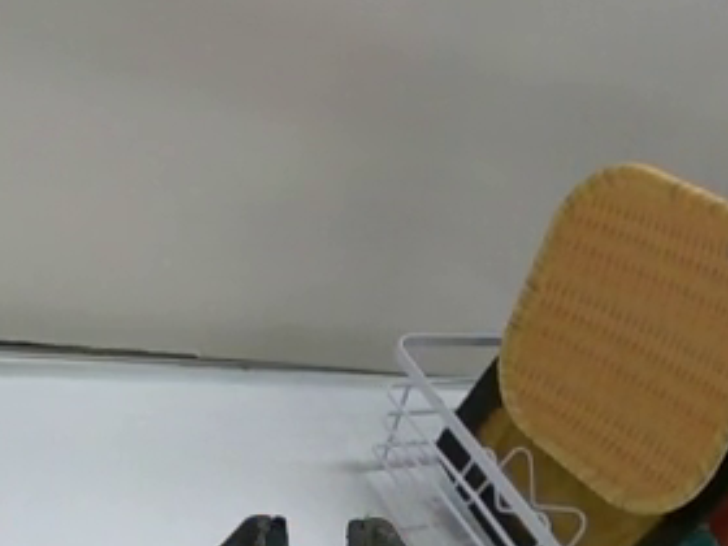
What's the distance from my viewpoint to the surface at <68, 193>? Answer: 712 millimeters
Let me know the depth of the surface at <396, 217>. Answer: 855 millimeters
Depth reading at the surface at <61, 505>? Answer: 624 millimeters
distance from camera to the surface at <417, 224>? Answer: 869 millimeters
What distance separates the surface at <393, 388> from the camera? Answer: 891 millimeters
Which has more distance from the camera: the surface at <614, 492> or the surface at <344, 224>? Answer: the surface at <344, 224>
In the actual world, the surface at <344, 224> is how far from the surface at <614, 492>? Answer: 314 millimeters
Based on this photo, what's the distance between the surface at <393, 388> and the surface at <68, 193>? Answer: 330 millimeters
